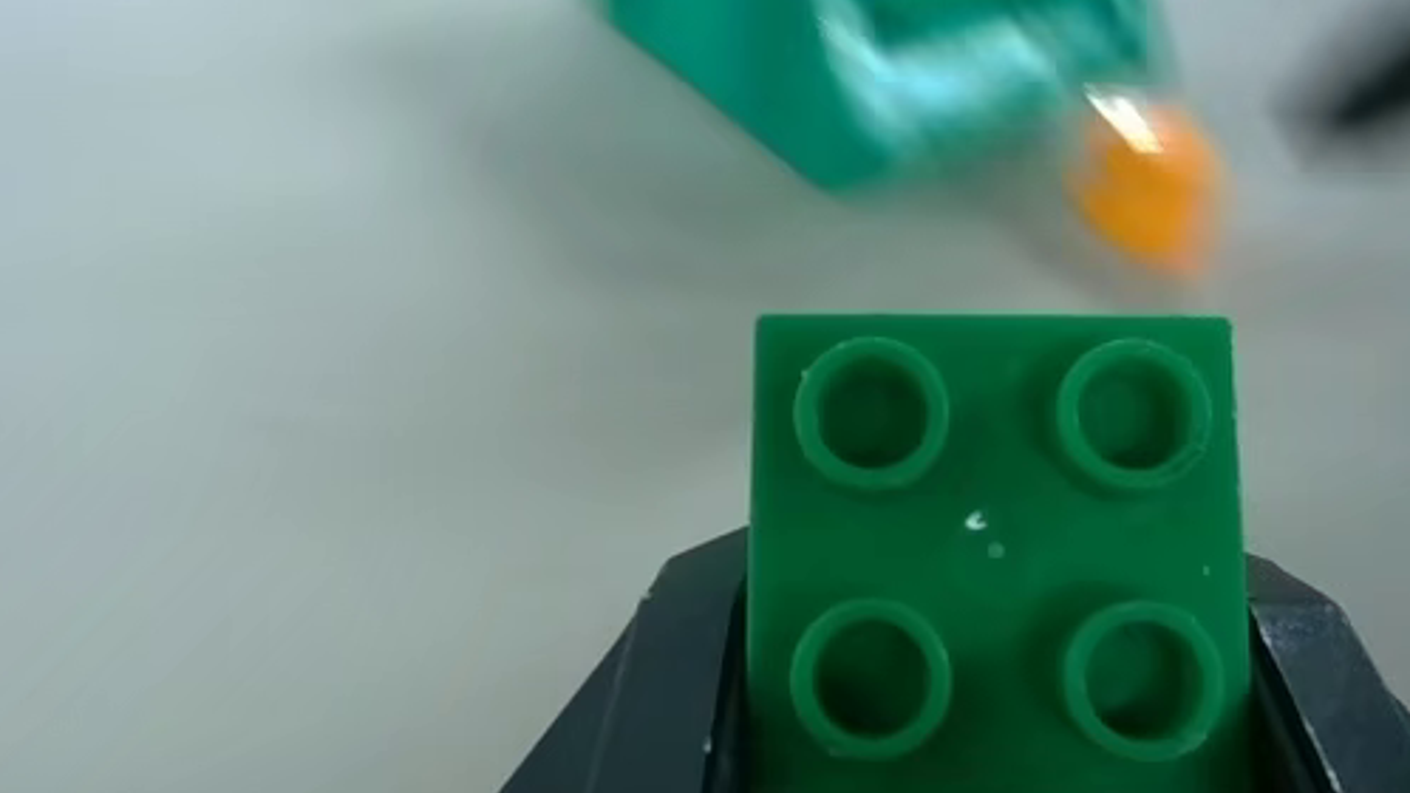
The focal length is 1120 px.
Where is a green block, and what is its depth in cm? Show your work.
Location: (998, 559)
Endpoints: (751, 560), (1241, 560)
Size in pixels = 1241 − 751 = 490 px
Real size ≈ 3.2 cm
Depth = focal length × real size ÷ size in pixels = 1120 × 3.2 ÷ 490 = 7.3 cm
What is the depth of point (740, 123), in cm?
33.4
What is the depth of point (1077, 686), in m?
0.070
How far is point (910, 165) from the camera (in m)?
0.308
